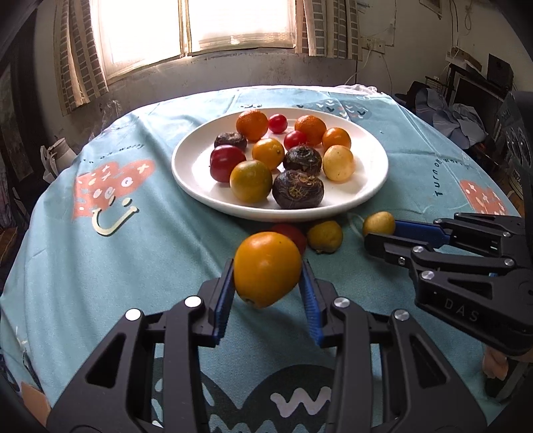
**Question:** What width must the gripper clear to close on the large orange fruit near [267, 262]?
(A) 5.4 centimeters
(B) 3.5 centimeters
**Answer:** (B)

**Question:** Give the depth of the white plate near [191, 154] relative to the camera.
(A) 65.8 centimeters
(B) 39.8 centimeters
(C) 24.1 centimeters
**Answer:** (C)

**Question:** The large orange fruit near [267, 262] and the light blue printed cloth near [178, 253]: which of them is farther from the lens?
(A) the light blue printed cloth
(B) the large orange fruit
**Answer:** (A)

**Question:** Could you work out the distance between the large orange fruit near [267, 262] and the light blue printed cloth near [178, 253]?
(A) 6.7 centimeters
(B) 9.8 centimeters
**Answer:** (B)

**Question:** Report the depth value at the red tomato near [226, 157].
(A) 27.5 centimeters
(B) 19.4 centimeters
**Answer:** (B)

